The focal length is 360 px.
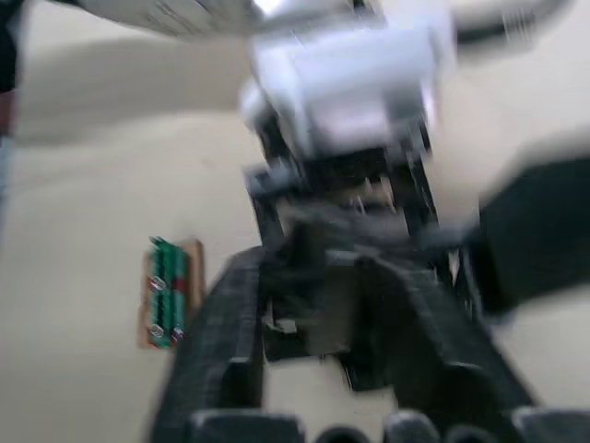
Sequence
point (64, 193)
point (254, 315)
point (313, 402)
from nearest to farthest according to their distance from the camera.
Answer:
point (254, 315) → point (313, 402) → point (64, 193)

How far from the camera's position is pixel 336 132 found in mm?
98

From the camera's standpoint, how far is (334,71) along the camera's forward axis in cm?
8.8

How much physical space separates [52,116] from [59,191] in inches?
2.12

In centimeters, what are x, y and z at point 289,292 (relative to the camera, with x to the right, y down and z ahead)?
(-0.2, 1.7, 8.9)

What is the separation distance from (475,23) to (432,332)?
0.09 m

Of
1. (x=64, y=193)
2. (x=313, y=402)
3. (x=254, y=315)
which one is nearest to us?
(x=254, y=315)

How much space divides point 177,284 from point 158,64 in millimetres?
148

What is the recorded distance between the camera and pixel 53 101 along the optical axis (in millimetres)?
220

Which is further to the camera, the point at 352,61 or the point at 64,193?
the point at 64,193

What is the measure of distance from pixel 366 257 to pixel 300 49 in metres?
0.05

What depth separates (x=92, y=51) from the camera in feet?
0.77

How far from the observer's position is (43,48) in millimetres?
235

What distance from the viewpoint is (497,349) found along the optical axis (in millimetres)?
62

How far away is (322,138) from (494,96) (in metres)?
0.17

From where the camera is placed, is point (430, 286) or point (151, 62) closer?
point (430, 286)

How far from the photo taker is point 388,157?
4.32 inches

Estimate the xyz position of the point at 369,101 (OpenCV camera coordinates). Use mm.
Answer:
(18, -31, 93)

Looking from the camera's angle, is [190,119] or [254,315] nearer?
[254,315]

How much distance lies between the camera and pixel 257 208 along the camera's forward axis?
0.464 ft

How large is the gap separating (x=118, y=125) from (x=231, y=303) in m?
0.19

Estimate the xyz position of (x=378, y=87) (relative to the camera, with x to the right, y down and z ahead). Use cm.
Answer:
(2.0, -3.3, 9.1)

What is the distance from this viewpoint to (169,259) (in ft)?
0.56
